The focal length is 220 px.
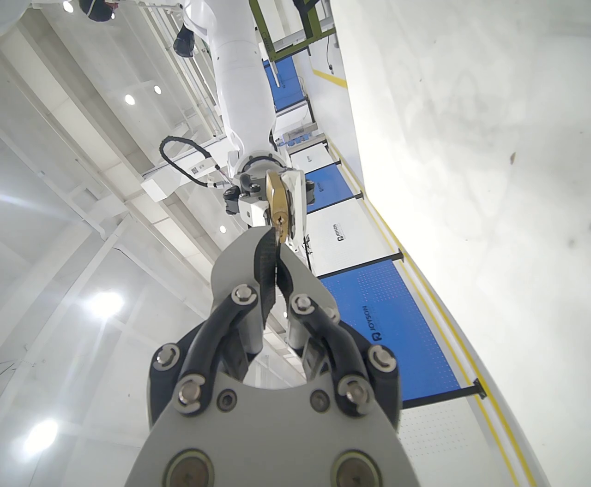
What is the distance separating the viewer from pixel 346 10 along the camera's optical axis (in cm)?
43.7

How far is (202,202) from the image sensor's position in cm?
502.8

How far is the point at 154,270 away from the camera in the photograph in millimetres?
3883

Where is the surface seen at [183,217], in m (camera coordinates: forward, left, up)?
(4.619, 2.007, 0.591)

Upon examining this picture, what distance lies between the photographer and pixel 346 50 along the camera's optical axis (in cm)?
53.1

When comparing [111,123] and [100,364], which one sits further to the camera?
[111,123]

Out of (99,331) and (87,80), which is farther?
(87,80)

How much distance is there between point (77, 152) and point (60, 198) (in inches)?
33.24

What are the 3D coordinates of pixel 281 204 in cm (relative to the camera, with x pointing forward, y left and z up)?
(15.1, -0.1, 2.8)

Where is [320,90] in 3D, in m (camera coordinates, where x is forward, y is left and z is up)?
(4.096, -0.777, 2.966)

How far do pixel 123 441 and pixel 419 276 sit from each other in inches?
170.31

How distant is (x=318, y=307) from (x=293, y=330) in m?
0.014

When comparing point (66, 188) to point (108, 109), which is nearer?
point (66, 188)

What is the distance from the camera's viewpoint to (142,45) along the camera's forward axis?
12.936 ft

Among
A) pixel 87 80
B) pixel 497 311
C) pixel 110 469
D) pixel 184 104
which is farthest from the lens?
pixel 184 104

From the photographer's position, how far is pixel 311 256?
3.143m

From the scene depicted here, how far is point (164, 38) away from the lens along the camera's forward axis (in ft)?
13.161

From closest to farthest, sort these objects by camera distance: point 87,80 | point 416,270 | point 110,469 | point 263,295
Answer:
point 263,295 < point 416,270 < point 110,469 < point 87,80

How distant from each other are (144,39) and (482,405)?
23.010 ft

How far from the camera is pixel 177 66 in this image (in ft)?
14.411

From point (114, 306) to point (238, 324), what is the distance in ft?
12.851

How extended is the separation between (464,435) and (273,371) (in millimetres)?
4421

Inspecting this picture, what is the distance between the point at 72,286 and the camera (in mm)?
2639
